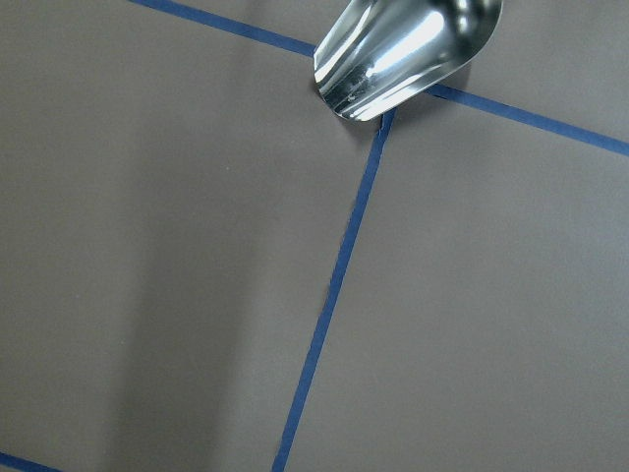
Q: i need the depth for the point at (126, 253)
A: about 37.7 cm
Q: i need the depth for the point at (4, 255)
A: about 37.6 cm
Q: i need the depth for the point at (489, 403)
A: about 38.4 cm
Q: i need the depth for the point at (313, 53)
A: about 37.1 cm
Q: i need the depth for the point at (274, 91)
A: about 37.2 cm
